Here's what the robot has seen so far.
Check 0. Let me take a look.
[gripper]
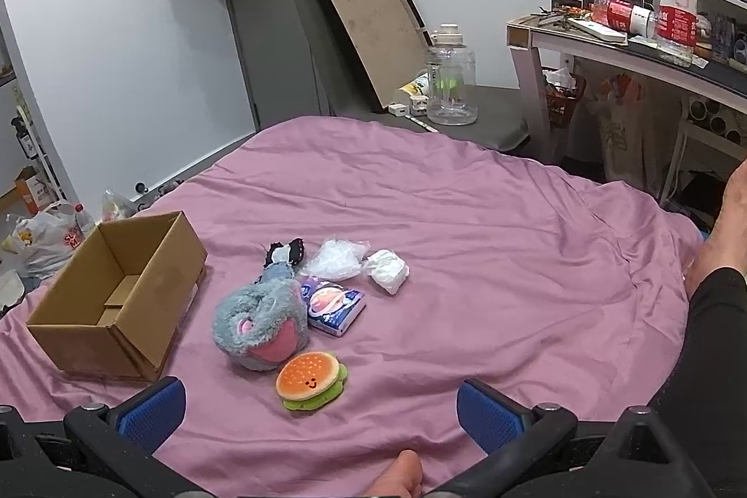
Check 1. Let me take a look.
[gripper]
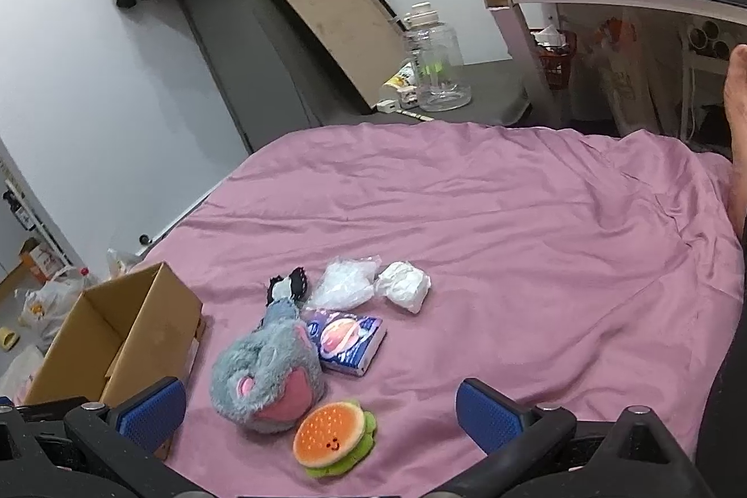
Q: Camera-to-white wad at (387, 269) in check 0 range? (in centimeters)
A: 44.9 centimeters.
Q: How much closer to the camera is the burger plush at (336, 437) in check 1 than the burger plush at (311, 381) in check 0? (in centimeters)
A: 7.1 centimeters.
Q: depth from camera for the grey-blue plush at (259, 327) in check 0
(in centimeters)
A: 37.7 centimeters.
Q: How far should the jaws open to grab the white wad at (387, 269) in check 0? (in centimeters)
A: 4.5 centimeters.
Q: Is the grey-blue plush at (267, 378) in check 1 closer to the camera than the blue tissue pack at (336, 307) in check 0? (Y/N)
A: Y.
